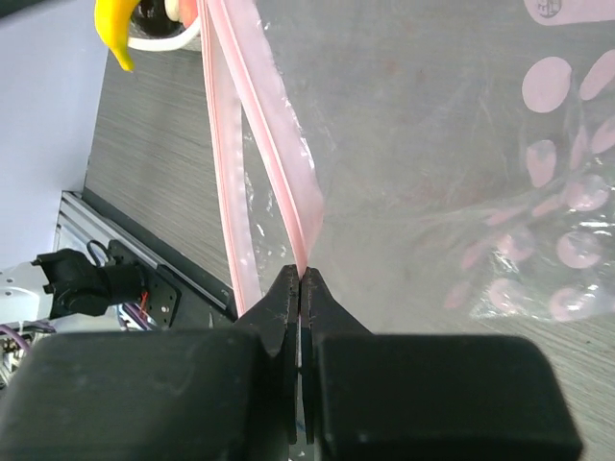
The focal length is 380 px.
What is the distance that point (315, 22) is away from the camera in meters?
0.415

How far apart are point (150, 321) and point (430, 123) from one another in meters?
0.504

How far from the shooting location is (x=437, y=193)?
1.142 feet

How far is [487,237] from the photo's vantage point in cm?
32.5

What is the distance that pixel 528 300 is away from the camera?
0.309 metres

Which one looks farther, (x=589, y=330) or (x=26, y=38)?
(x=26, y=38)

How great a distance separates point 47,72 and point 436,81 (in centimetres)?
67.4

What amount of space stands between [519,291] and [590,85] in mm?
168

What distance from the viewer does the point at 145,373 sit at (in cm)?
3.3

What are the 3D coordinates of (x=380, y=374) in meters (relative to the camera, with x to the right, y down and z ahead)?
(0.006, 0.013, 0.033)

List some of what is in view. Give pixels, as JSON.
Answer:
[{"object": "pink zipper", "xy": [275, 145]}]

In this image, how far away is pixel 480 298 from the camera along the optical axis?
0.330 meters

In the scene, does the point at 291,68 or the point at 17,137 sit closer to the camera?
the point at 291,68

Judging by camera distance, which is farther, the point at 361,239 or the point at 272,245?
the point at 272,245

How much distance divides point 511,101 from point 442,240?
0.430ft

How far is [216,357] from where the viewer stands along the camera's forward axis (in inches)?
1.33

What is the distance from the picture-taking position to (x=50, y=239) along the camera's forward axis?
781 millimetres

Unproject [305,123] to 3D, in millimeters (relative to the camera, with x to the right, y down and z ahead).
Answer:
(-4, -121, 427)
